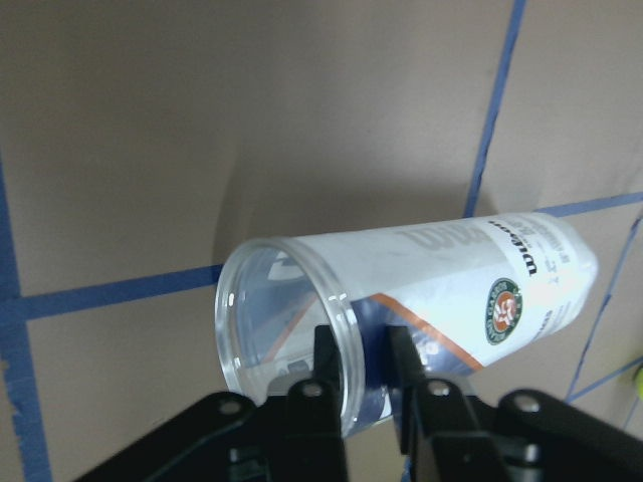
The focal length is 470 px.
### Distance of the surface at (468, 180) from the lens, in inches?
11.0 in

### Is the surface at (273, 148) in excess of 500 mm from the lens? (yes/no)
no

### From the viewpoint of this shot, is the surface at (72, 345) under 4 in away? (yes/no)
no

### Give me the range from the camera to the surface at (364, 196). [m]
0.240 m

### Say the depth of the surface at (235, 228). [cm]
20.6 cm

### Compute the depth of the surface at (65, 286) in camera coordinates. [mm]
176 mm

